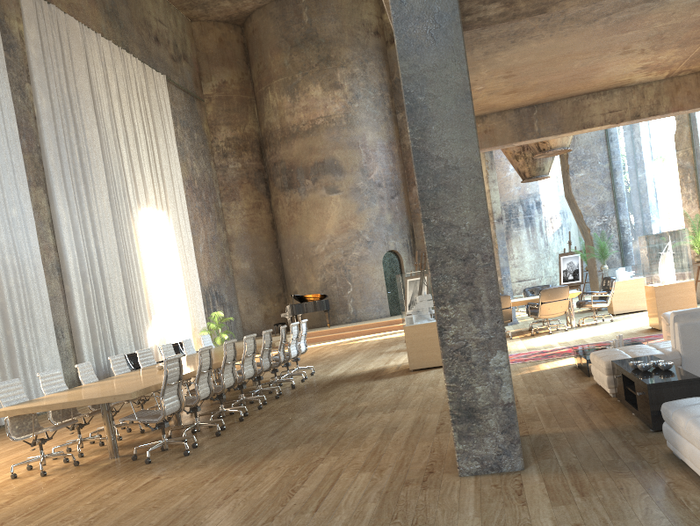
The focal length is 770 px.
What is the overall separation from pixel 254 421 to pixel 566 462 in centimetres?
490

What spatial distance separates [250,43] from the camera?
28.6m

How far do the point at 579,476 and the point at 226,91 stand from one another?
25288 millimetres

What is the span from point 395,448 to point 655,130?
37132 millimetres

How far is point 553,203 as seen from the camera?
26339 millimetres

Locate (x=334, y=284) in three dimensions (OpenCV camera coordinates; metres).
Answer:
(-0.55, 0.76, 26.86)

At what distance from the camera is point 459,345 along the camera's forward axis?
525 centimetres

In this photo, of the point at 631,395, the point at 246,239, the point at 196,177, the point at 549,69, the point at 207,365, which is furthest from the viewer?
the point at 246,239

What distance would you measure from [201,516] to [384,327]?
19.0m

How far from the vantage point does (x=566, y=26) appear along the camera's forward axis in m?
8.83

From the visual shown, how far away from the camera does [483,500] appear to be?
460 centimetres

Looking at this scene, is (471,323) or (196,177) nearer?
(471,323)

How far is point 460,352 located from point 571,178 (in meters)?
14.6

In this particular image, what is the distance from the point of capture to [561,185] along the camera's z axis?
26.7 metres

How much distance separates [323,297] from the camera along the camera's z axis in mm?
26067

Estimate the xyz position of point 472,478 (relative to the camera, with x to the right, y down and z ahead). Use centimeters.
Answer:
(83, 146, 513)

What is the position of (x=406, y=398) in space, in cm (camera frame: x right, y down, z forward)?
(69, 165, 935)

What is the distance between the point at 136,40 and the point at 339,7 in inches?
301

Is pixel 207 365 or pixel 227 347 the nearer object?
pixel 207 365

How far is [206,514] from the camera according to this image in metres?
5.23

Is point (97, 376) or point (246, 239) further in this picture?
point (246, 239)

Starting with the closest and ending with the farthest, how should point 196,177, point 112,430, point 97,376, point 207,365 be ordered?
point 112,430 < point 207,365 < point 97,376 < point 196,177

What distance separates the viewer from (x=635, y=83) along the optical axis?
1237 centimetres
